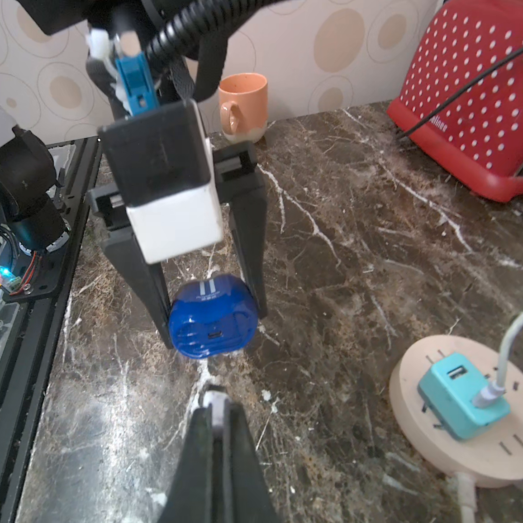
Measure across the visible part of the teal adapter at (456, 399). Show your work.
Real size ≈ 4.3 cm
Edges: (436, 416), (484, 377)
Apparent size = √((484 - 436)² + (416 - 377)²) = 62 px
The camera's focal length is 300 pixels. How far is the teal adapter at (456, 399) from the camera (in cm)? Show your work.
Depth = focal length · real size / apparent size = 300 · 4.3 / 62 = 20.8 cm
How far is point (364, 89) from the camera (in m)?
0.683
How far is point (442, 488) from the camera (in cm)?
22.6
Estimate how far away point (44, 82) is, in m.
0.591
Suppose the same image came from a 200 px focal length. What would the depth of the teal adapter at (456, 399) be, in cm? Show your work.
Depth = focal length · real size / apparent size = 200 · 4.3 / 62 = 13.9 cm
